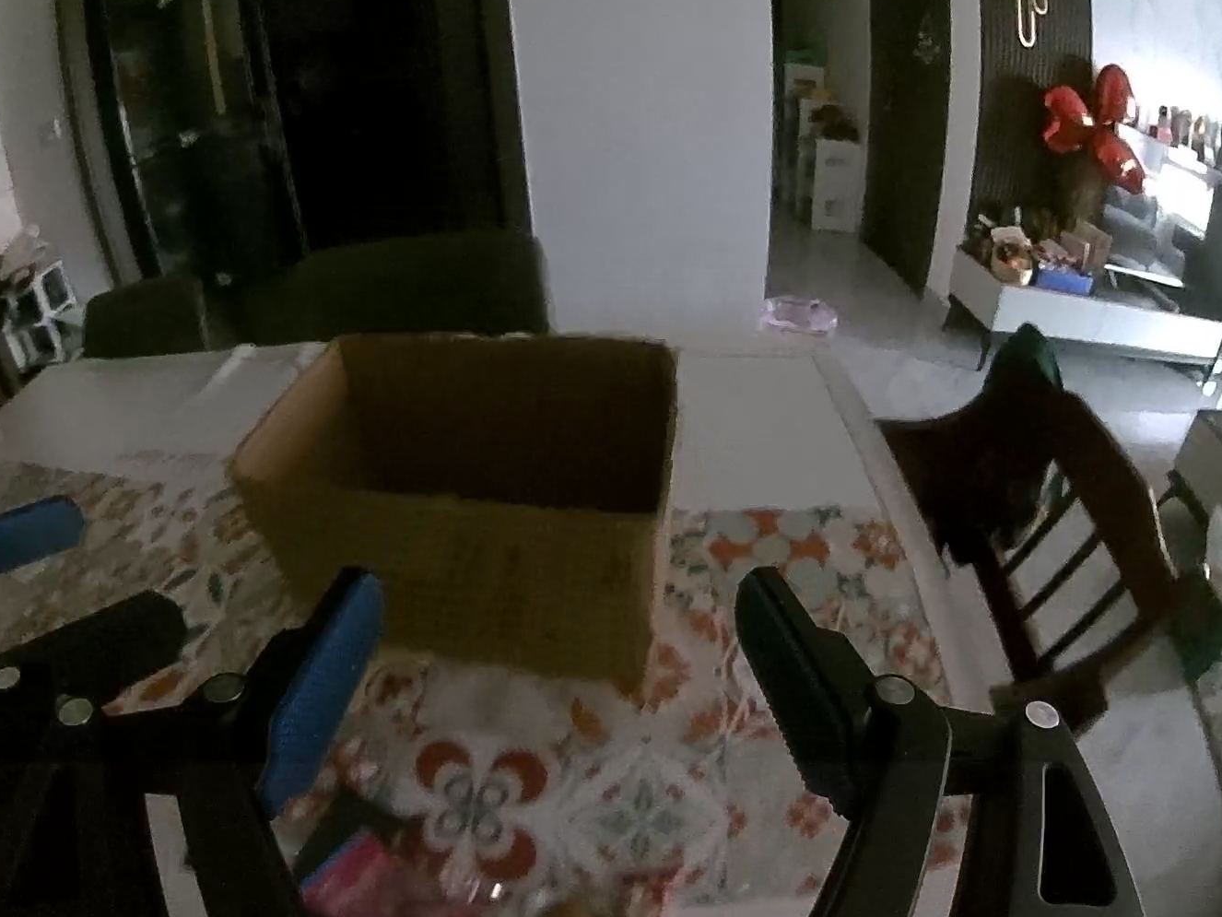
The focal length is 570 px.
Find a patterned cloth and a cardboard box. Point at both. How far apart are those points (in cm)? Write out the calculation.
Patterned cloth: at (533, 786), depth ≈ 26.4 cm
Cardboard box: at (497, 478), depth ≈ 41.9 cm
Gap across the image ≈ 15.9 cm
Depth gap = 41.9 - 26.4 = 15.5 cm
Straight-line distance = sqrt(gap across the image^2 + depth gap^2) = sqrt(15.9^2 + 15.5^2) = 22.2 cm
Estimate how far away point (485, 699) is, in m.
0.312
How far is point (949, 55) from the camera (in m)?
1.687
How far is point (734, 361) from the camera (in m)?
0.597
